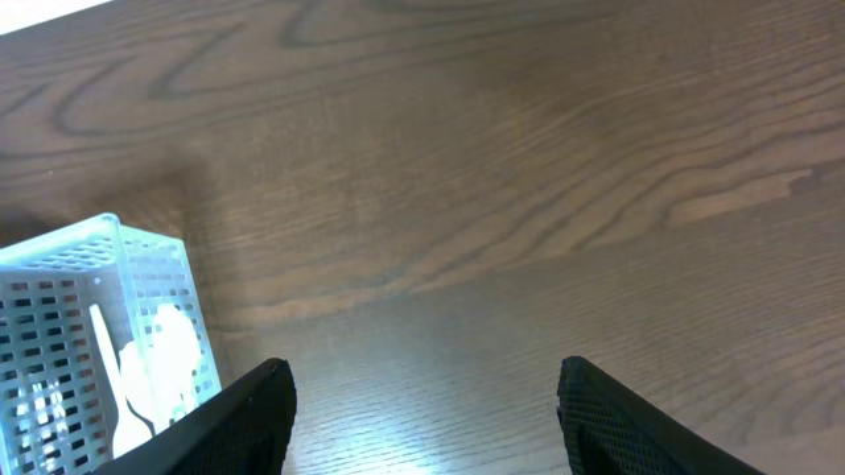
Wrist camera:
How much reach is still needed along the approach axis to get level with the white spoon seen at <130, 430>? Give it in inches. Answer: 7.6
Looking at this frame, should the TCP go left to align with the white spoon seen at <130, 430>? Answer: yep
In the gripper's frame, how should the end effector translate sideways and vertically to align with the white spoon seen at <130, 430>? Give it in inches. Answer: left: 10.0, then down: 9.4
